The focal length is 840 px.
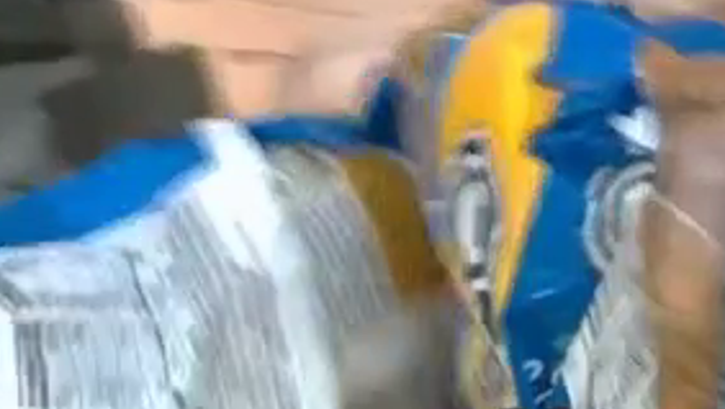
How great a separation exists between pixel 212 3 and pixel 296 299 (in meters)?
0.090

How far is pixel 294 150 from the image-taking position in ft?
0.577

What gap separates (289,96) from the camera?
0.210 metres

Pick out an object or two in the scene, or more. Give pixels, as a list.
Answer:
- blue-and-yellow packet (548, 168)

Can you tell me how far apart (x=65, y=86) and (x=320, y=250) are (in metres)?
0.110

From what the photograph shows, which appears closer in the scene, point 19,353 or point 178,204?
point 19,353

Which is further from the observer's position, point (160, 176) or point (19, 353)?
point (160, 176)

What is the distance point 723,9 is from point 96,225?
0.425 ft

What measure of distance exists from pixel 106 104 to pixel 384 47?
82 mm

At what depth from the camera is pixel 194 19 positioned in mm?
219

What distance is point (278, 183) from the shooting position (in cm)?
16.7

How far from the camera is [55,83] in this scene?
0.240m

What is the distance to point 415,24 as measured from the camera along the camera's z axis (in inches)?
7.63

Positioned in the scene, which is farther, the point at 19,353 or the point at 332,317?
the point at 332,317

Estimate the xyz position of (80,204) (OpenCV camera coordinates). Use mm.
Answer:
(-52, 1, 164)

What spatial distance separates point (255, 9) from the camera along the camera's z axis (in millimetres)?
211

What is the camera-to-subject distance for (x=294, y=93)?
8.22 inches

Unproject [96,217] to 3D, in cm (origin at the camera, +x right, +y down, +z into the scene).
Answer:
(-4.8, 0.3, 16.2)
